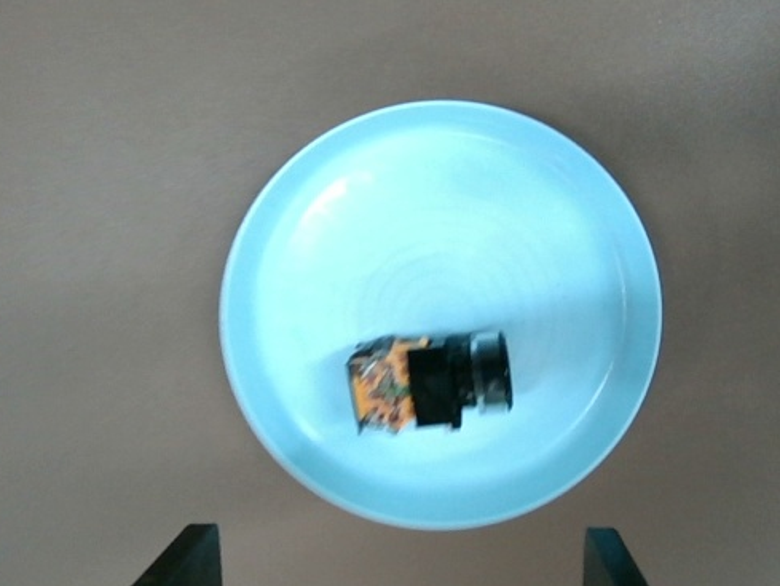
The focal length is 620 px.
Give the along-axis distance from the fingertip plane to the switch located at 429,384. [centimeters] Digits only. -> 9.1
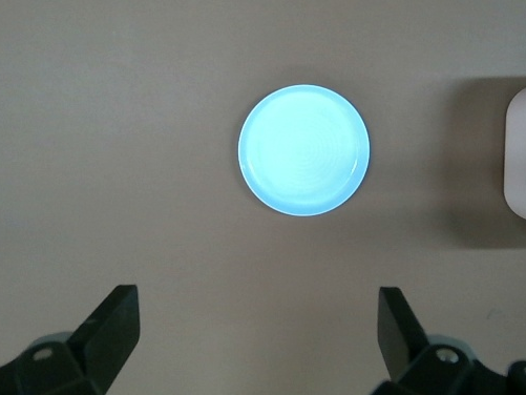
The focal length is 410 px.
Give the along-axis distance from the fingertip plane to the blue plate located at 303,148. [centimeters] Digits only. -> 43.0
